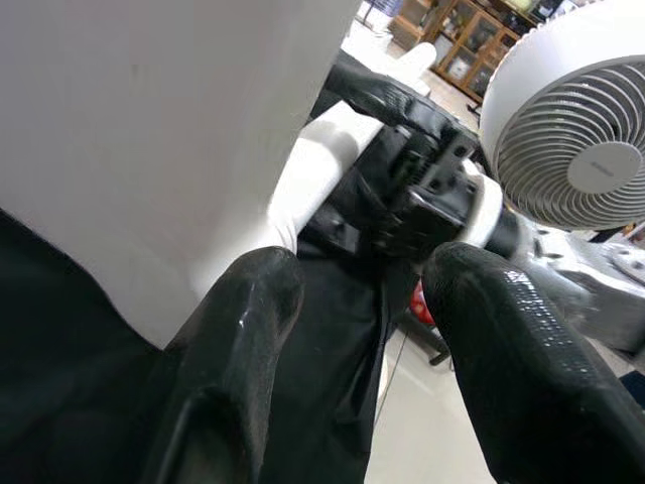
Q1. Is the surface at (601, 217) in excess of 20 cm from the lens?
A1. yes

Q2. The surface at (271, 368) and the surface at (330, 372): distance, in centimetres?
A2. 15.2

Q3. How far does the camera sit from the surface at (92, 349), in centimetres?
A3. 15.4

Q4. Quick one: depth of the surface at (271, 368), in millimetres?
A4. 78

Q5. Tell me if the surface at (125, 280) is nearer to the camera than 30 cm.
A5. yes

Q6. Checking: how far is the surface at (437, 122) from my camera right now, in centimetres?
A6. 18.3

